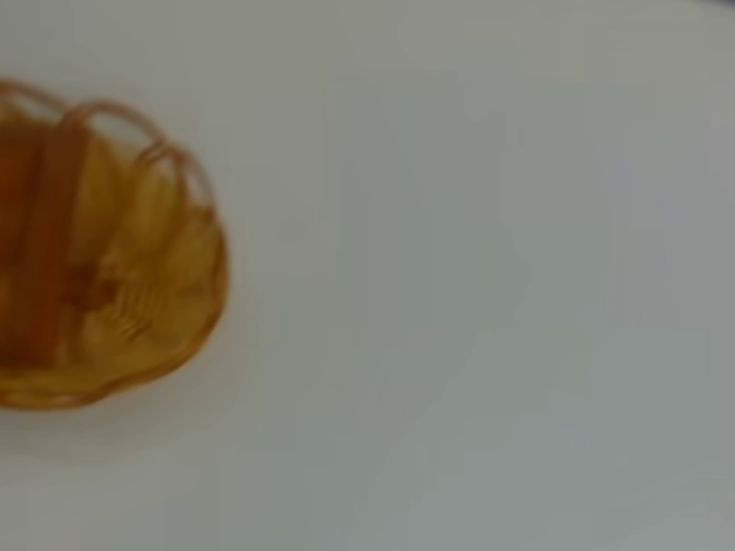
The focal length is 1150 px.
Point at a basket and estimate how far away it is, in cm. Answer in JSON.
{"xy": [167, 265], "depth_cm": 39.4}
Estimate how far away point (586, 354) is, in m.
0.444
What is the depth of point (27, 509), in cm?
39.7
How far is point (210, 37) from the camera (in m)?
0.446
